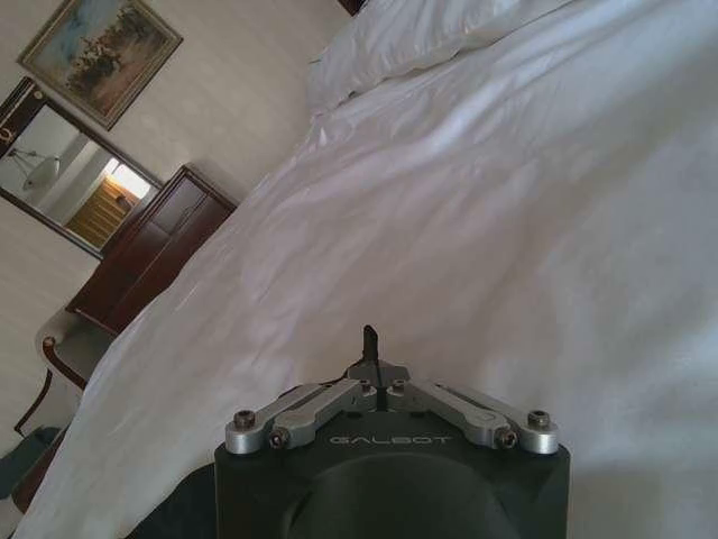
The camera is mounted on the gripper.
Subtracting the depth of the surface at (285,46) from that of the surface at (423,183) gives -265.3 cm.
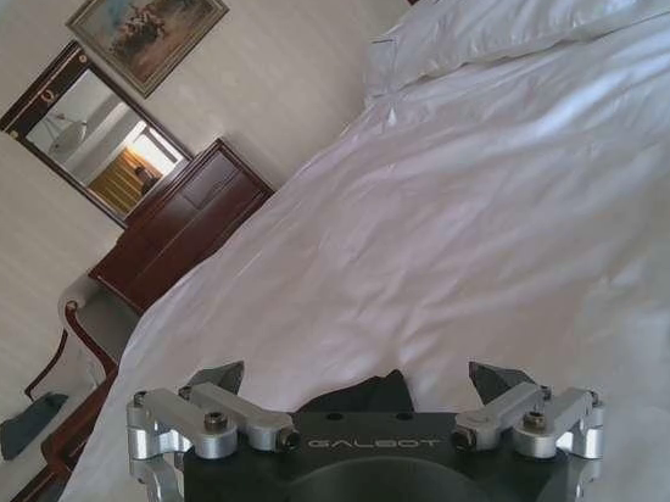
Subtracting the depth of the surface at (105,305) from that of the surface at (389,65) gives -179.6 cm.
